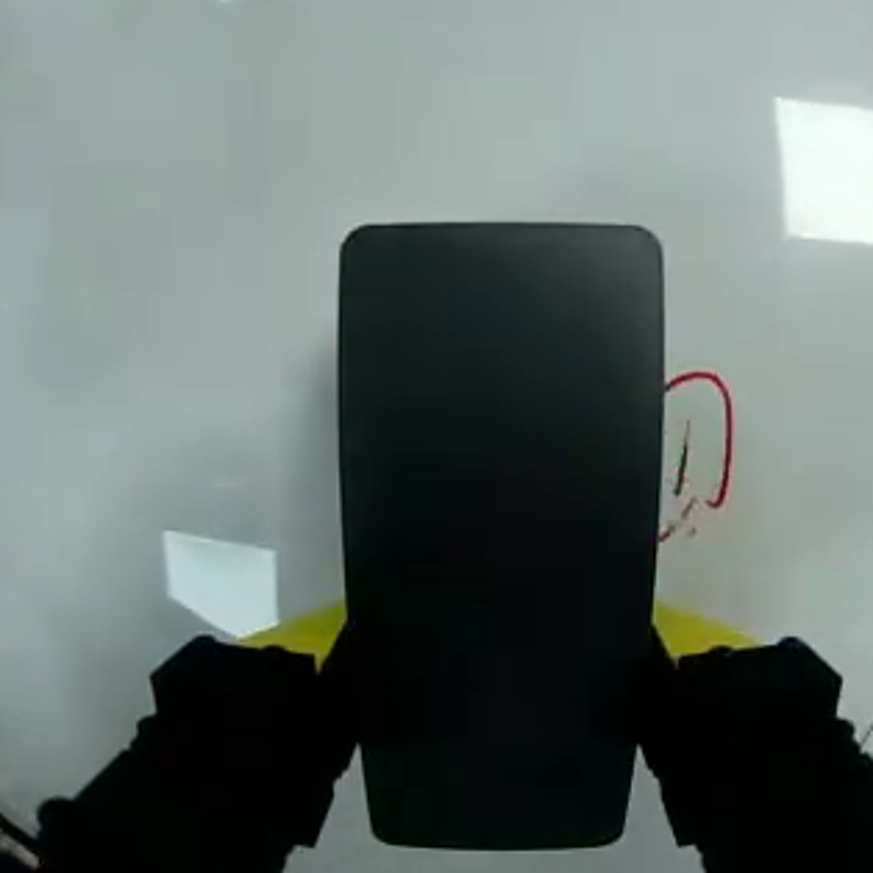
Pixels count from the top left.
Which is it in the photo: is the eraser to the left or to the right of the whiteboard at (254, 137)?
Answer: right
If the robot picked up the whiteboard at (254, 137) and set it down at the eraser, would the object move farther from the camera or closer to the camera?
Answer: closer
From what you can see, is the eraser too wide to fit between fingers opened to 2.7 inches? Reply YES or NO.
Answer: NO
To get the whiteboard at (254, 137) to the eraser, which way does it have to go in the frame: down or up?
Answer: down
